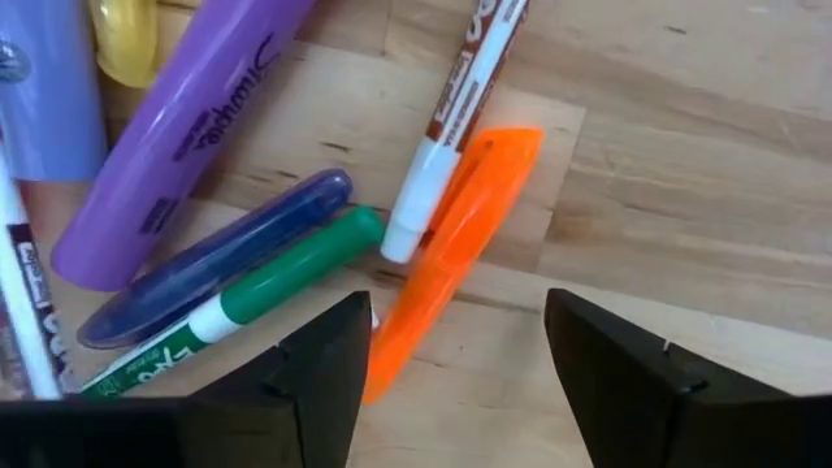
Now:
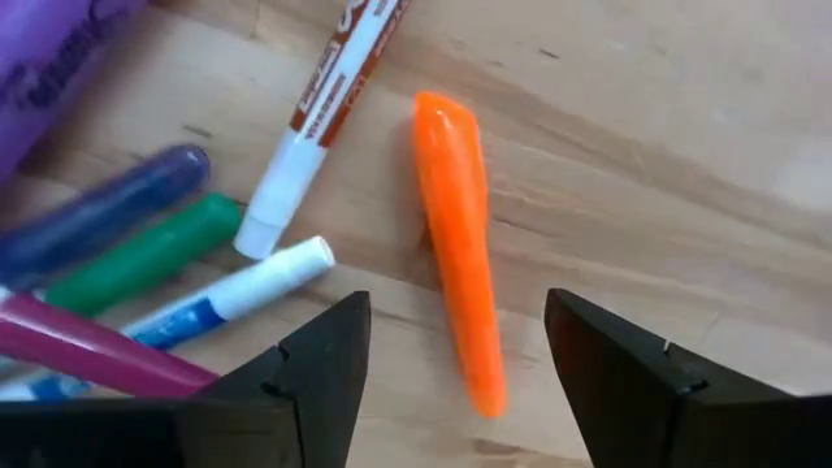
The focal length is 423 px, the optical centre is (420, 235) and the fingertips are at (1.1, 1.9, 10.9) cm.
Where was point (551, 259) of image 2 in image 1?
[683, 241]
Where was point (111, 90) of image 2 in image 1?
[262, 121]
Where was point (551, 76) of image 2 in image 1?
[680, 53]
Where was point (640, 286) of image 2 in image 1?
[790, 264]
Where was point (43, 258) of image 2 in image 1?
[214, 271]
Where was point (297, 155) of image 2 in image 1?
[435, 163]
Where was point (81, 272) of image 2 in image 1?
[246, 283]
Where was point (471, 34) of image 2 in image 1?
[590, 21]
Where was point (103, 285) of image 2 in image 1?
[266, 294]
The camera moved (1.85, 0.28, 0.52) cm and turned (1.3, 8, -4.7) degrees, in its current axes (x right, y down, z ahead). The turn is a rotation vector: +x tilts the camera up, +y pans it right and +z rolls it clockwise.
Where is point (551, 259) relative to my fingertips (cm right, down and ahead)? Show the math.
In image 1: (683, 241)
Lens distortion: small
Without the rotation = (683, 241) rotated by (-1.3, -8, 4.7) degrees = (606, 268)
Parallax in x = 606 − 551 = 55 px
Pixels from centre = 606 − 420 = 186 px
Depth = (focal length × move right − pixels from centre × move ahead) ÷ parallax = (423 × 1.85 − 186 × 0.52) ÷ 55 = (782.55 − 96.72) ÷ 55 = 685.83 ÷ 55 = 12.5 cm
Right of the camera = (x − centre x) × depth ÷ focal length = (551 − 420) × 12.5 ÷ 423 = 3.9 cm
Down from the camera = (y − centre y) × depth ÷ focal length = (259 − 235) × 12.5 ÷ 423 = 0.7 cm
Offset = (right, down, depth) − fingertips = (3.9, 0.7, 12.5) − (1.1, 1.9, 10.9) = (2.8, -1.2, 1.6) cm
Between the fingers? no
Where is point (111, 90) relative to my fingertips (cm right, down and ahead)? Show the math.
In image 1: (262, 121)
Lens distortion: small
Without the rotation = (262, 121) rotated by (-1.3, -8, 4.7) degrees = (202, 109)
Parallax in x = 202 − 111 = 91 px
Pixels from centre = 202 − 420 = -218 px
Depth = (focal length × move right − pixels from centre × move ahead) ÷ parallax = (423 × 1.85 − (-218) × 0.52) ÷ 91 = (782.55 − (-113.36)) ÷ 91 = 895.91 ÷ 91 = 9.8 cm
Right of the camera = (x − centre x) × depth ÷ focal length = (111 − 420) × 9.8 ÷ 423 = -7.2 cm
Down from the camera = (y − centre y) × depth ÷ focal length = (90 − 235) × 9.8 ÷ 423 = -3.4 cm
Offset = (right, down, depth) − fingertips = (-7.2, -3.4, 9.8) − (1.1, 1.9, 10.9) = (-8.3, -5.3, -1.1) cm
Between the fingers? no
